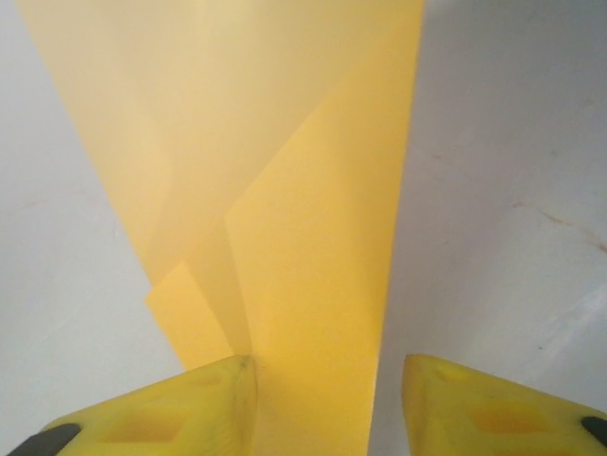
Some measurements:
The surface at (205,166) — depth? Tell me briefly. It's about 12.3 cm away.
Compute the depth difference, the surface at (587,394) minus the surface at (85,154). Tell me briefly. About -2.4 cm.
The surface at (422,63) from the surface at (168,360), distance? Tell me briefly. ~11.2 cm
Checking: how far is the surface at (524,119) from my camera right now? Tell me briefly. The camera is 11.3 cm from the surface at (524,119).
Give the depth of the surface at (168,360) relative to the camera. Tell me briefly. Estimated at 12.8 cm.
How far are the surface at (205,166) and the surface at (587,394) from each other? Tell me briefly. I'd say 12.0 cm.
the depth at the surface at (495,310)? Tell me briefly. Maybe 11.4 cm.
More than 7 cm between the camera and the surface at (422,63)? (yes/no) yes
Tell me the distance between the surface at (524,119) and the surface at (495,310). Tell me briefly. Around 5.2 cm, point to point.
